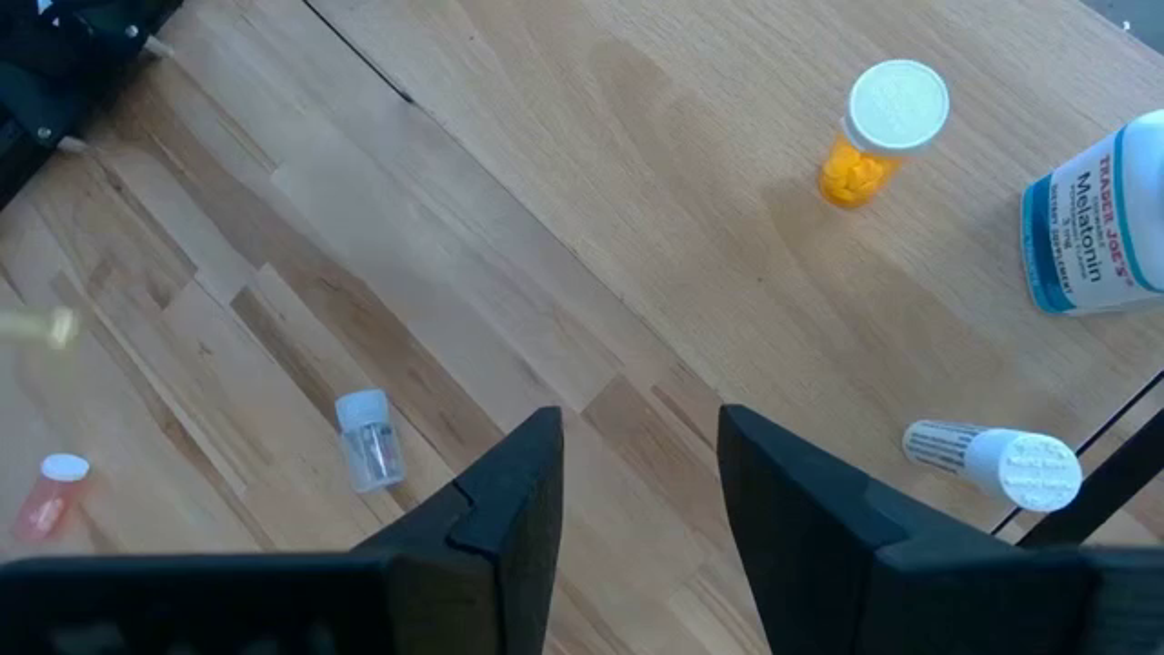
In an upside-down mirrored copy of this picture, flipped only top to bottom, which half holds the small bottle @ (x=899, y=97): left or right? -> right
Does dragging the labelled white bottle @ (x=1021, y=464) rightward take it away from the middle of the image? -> yes
